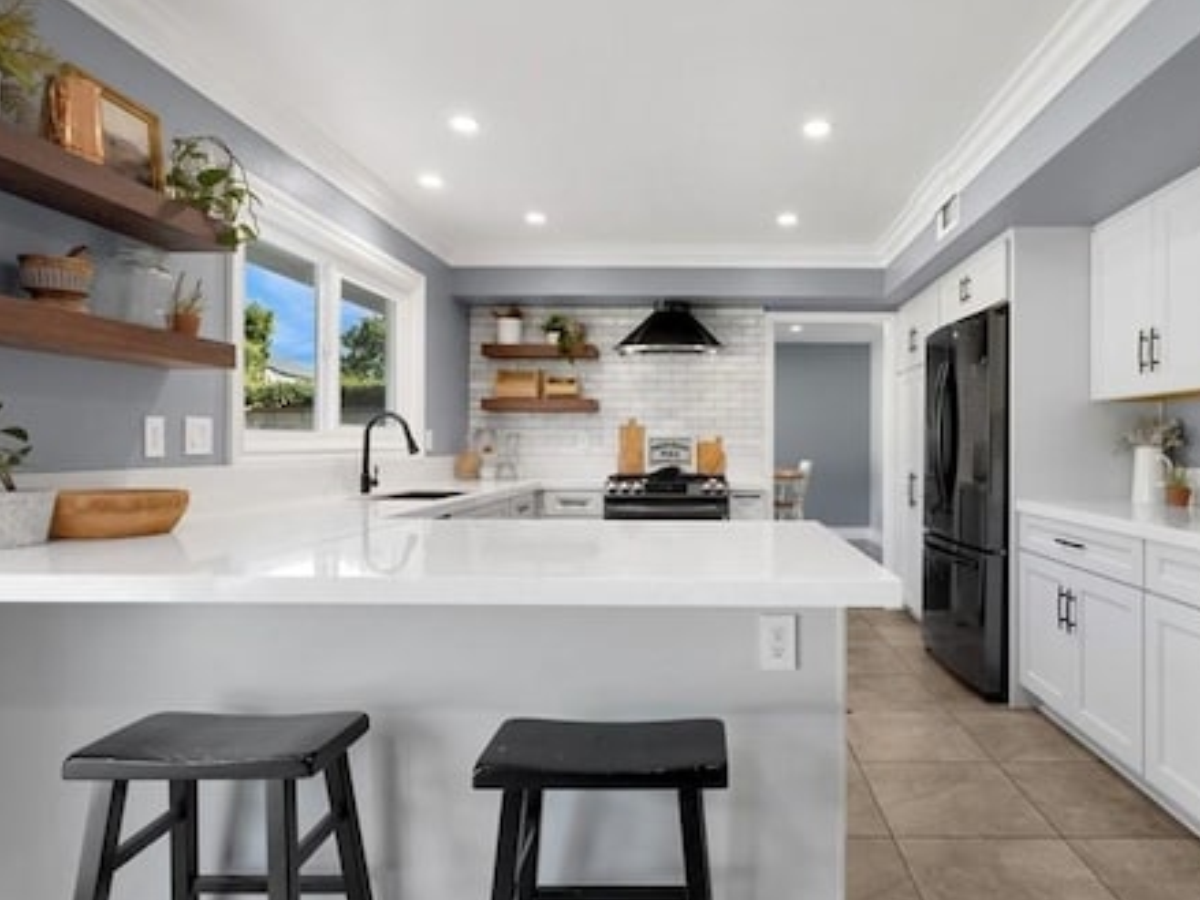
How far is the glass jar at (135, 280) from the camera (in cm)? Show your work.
Edges: (94, 285), (177, 285)
True size ≈ 22.4 cm
Size in the image = 177 − 94 = 83 px
Focal length ≈ 770 px
Depth = focal length × true size ÷ size in the image = 770 × 22.4 ÷ 83 = 207.8 cm
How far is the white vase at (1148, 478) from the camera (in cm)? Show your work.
Edges: (1150, 445), (1149, 505)
True size ≈ 24.6 cm
Size in the image = √((1150 − 1149)² + (505 − 445)²) = 60 px
Depth = focal length × true size ÷ size in the image = 770 × 24.6 ÷ 60 = 315.7 cm
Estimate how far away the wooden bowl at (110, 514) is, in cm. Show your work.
Edges: (51, 515), (186, 512)
True size ≈ 32.2 cm
Size in the image = √((186 − 51)² + (515 − 512)²) = 135 px
Depth = focal length × true size ÷ size in the image = 770 × 32.2 ÷ 135 = 183.7 cm
